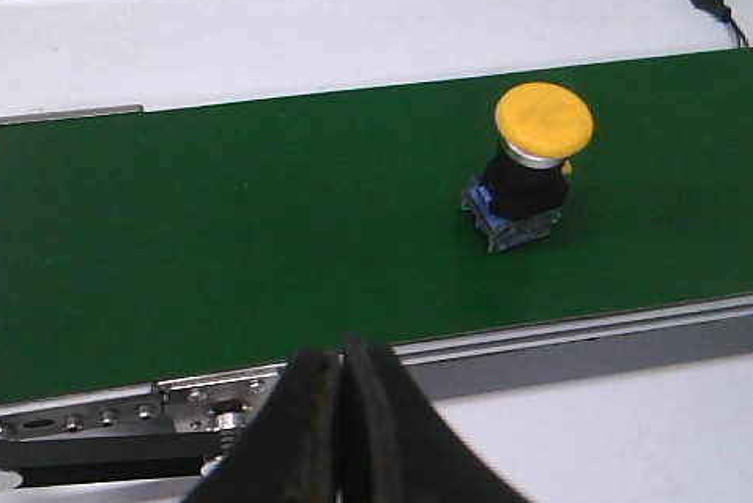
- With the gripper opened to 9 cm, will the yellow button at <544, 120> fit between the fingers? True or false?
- true
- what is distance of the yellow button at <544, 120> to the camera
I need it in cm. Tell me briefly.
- The distance from the camera to the yellow button at <544, 120> is 30.0 cm.
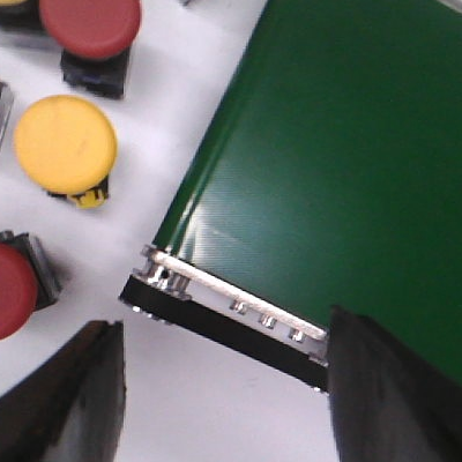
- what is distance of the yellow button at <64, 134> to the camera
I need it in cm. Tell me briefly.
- The distance from the camera to the yellow button at <64, 134> is 21.7 cm.
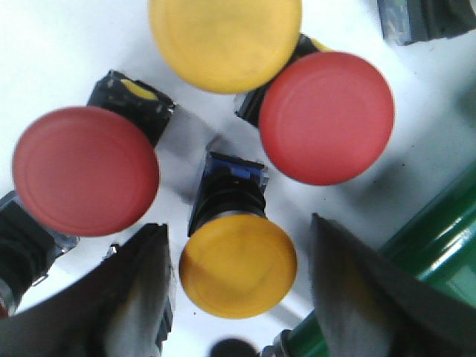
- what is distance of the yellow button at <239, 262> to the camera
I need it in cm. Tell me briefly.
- The distance from the camera to the yellow button at <239, 262> is 11.4 cm.
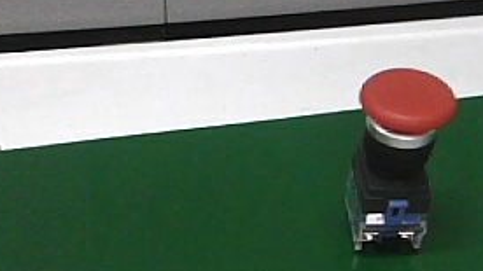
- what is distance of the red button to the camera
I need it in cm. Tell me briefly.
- The distance from the camera to the red button is 32.6 cm.
